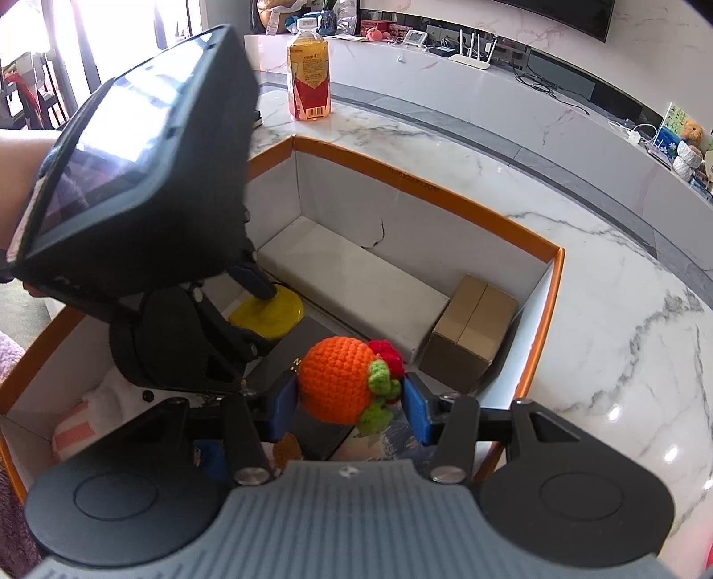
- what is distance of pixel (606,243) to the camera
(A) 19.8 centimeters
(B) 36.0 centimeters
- B
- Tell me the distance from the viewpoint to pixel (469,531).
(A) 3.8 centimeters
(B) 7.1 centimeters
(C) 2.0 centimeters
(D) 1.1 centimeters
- A
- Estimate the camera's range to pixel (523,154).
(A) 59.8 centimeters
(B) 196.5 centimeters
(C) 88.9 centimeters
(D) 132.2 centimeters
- D
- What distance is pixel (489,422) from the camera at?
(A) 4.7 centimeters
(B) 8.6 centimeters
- B
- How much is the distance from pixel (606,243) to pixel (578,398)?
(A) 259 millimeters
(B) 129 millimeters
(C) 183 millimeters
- A
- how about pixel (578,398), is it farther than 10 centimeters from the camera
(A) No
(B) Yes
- B
